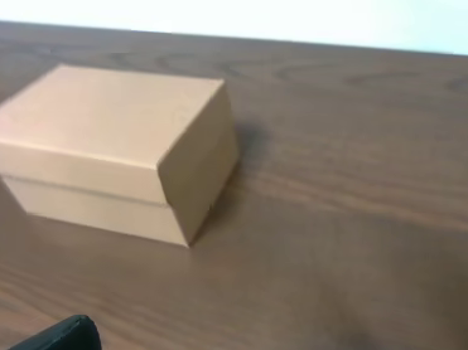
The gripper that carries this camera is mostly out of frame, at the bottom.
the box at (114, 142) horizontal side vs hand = left
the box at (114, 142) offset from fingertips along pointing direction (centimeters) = 24.4
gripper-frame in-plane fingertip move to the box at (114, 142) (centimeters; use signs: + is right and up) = (-14.2, -2.6)
